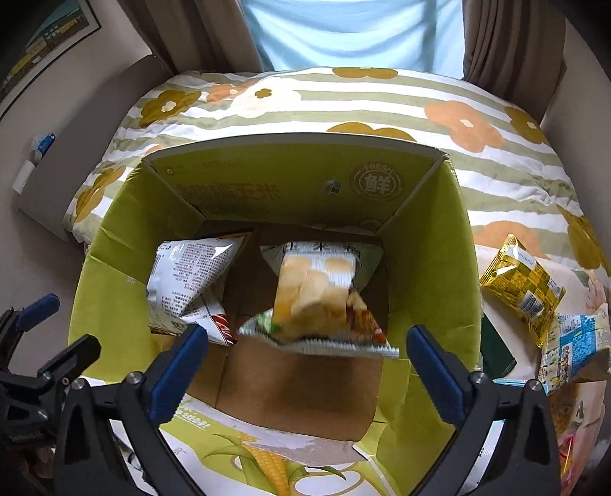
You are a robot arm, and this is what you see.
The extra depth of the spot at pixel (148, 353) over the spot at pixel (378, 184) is 3.7 centimetres.
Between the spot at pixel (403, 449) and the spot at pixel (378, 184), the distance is 21.1 centimetres.
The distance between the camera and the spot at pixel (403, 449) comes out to 11.8 centimetres.
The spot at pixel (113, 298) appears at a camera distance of 18.9 centimetres.
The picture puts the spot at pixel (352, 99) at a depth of 62.6 centimetres.
